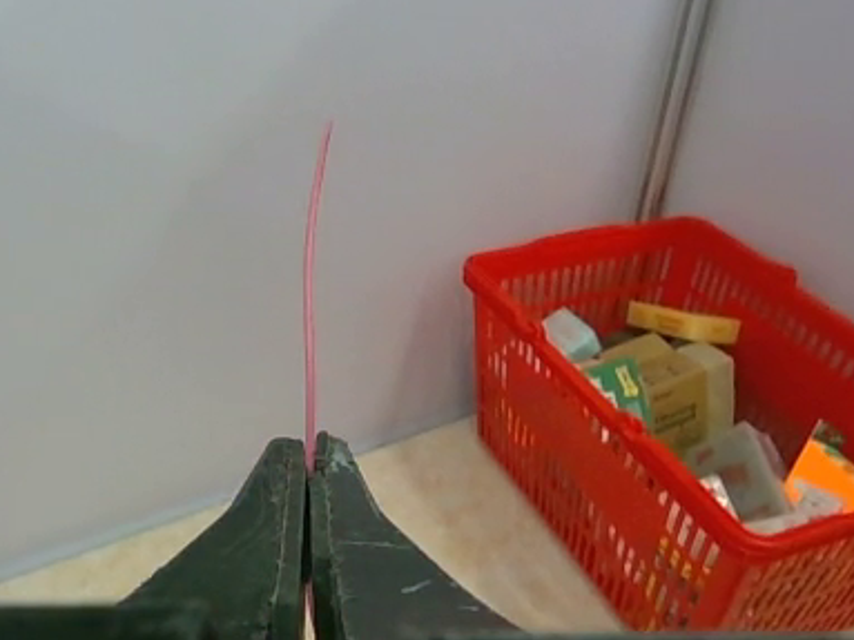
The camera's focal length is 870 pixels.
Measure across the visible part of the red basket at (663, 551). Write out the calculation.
Actual size ≈ 38.2 cm
Edges: (600, 588), (795, 278)
Size in the image = √((795 - 600)² + (588 - 278)²) = 366 px
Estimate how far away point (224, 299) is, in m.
0.851
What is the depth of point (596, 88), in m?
0.930
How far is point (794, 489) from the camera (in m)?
0.808
